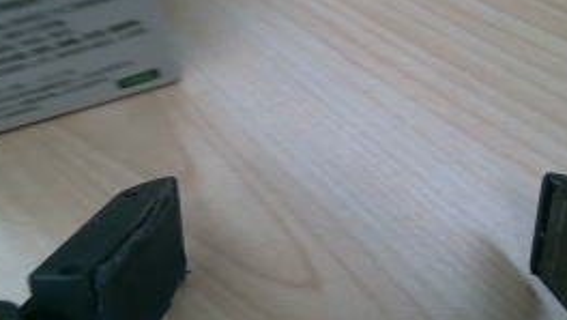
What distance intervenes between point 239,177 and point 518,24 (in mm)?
96

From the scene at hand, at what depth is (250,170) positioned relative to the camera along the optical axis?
0.12 metres

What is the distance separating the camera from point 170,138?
0.12 m

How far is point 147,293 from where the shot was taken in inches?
2.87

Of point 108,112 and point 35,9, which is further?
point 108,112

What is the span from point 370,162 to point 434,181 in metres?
0.02

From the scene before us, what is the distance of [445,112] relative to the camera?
0.402ft

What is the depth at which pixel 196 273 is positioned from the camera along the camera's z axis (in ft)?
0.34

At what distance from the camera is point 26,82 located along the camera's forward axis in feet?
0.37

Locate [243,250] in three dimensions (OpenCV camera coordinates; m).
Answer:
(-0.009, 0.020, 0.106)

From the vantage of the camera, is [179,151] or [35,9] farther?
[179,151]

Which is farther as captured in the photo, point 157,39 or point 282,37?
point 282,37

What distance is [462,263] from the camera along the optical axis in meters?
0.10

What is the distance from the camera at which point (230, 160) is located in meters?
0.12

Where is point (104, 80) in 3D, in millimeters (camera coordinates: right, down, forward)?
(-44, -20, 120)

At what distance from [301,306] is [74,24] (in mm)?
78

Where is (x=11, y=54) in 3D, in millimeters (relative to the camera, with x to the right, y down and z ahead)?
(-58, -23, 105)

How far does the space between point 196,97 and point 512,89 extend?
0.09 m

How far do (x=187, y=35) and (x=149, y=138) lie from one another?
0.04 m

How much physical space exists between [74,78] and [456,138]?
0.10 meters

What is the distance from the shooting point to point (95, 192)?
0.376 feet
